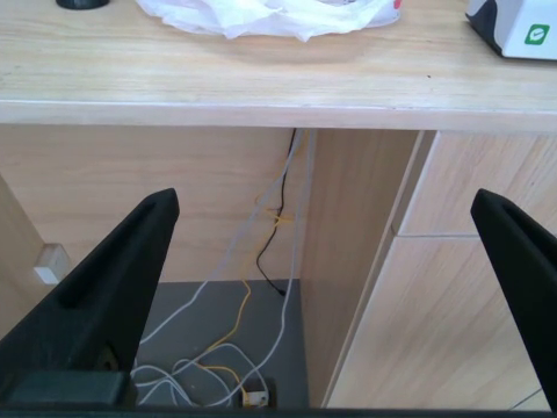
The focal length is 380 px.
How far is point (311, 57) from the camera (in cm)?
32.6
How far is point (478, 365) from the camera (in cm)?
66.1
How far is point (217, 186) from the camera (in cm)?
94.5
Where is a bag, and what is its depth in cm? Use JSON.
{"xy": [302, 19], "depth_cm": 30.8}
